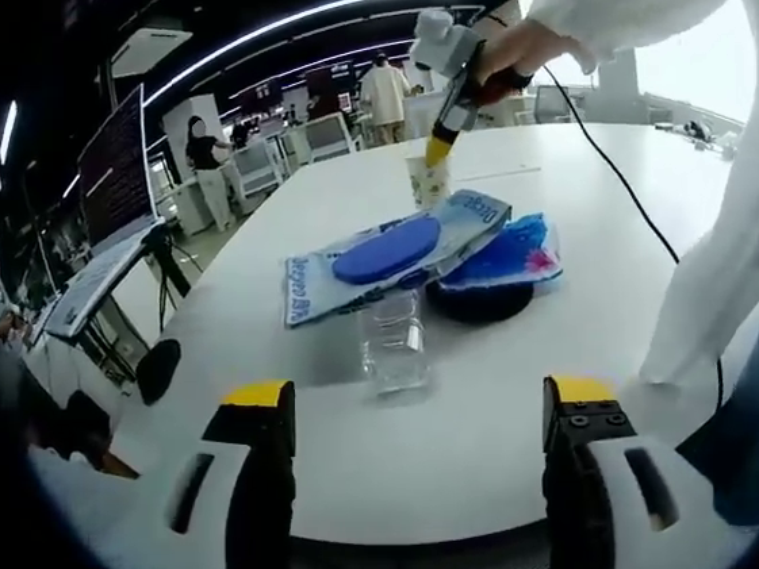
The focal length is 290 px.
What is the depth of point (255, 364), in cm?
25.2
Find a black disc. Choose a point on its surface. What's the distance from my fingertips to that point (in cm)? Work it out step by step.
Where the fingertips would meet: at (414, 367), depth ≈ 12.4 cm
Black disc: at (478, 298), depth ≈ 26.9 cm
Forward = object depth − fingertip depth = 26.9 − 12.4 = 14.5 cm
Right of the fingertips ≈ 5.9 cm
Down from the fingertips ≈ -1.1 cm
Total distance = √(forward² + right² + down²) = √(14.5² + 5.9² + (-1.1)²) = 15.7 cm
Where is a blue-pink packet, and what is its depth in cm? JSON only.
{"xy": [516, 257], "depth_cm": 29.2}
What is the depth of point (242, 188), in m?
2.528
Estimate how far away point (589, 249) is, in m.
0.317
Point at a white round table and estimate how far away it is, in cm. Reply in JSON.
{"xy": [613, 219], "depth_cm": 36.3}
